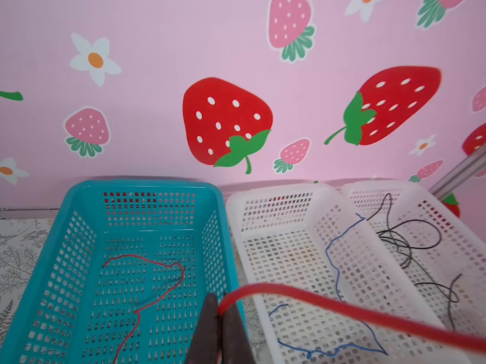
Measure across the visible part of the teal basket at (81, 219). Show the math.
True size ≈ 26.4 cm
Edge pixels: (33, 271), (236, 271)
Size in pixels = 236 - 33 = 203 px
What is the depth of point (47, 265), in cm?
28.0
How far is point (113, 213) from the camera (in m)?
0.412
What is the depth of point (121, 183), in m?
0.386
